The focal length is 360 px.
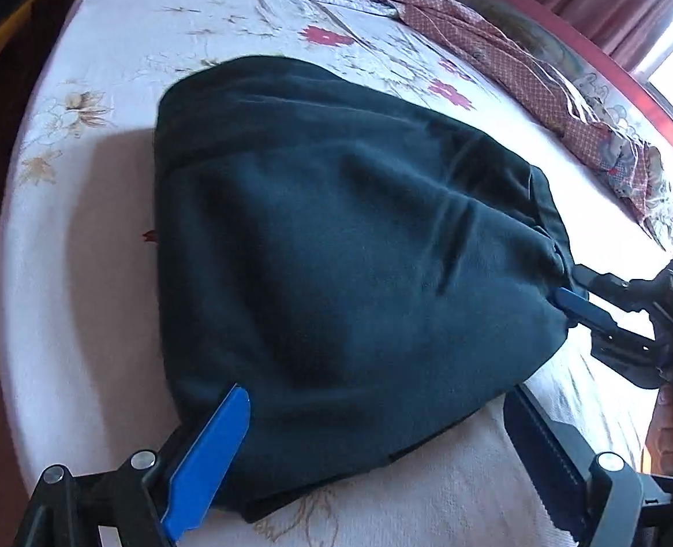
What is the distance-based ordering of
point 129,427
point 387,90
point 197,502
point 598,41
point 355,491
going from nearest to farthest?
point 197,502 → point 129,427 → point 355,491 → point 387,90 → point 598,41

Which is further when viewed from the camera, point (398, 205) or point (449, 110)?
point (449, 110)

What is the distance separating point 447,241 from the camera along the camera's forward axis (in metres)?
0.197

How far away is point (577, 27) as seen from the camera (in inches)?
56.69

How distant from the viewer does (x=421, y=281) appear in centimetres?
17.8

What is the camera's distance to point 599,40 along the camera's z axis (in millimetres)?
1326

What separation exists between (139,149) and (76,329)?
138mm

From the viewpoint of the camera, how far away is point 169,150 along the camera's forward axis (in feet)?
0.555

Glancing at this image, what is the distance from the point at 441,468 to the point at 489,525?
0.174ft

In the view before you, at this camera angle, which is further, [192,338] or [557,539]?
[557,539]

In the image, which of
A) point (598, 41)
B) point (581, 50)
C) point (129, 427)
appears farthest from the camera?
point (598, 41)

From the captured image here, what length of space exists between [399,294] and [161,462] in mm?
128

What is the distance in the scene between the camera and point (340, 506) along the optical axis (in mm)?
143

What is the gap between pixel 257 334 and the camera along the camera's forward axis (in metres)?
0.140

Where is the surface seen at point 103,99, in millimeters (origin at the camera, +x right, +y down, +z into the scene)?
(-205, -152, 232)

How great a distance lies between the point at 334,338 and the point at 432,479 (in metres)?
0.103

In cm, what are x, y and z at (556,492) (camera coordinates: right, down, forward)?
(5.4, 5.4, 6.4)

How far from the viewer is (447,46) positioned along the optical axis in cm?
82.8

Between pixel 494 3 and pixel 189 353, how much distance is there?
6.994 feet

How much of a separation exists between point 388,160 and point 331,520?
0.202 meters

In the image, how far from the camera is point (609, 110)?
1.101 m

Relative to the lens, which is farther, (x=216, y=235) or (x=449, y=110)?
(x=449, y=110)

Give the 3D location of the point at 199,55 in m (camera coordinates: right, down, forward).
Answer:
(-0.158, -0.243, 0.324)
